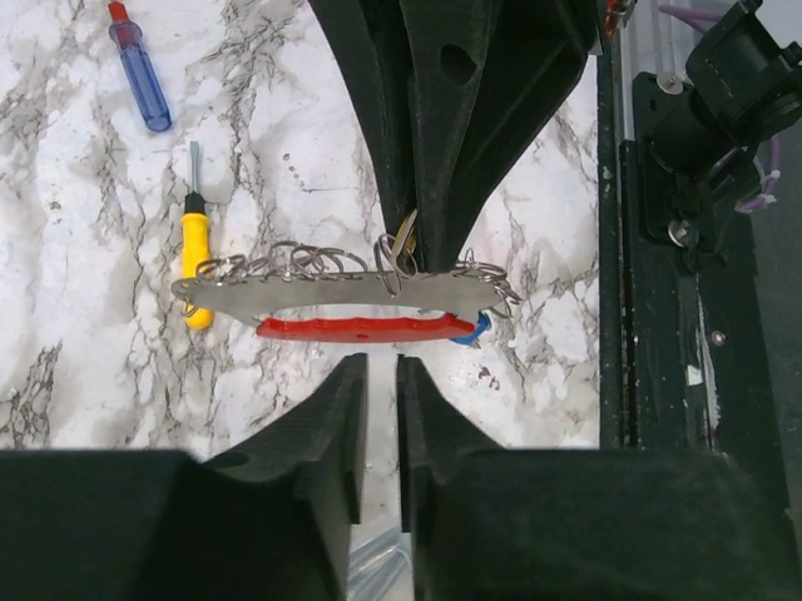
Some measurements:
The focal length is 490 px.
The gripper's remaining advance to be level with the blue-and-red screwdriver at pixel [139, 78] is 0.292 meters.
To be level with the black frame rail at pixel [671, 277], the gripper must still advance 0.212 meters.
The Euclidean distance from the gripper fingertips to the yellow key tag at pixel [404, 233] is 0.042 meters.
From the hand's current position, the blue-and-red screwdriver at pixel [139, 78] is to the left.
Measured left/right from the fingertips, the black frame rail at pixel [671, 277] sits 0.239 meters to the right.
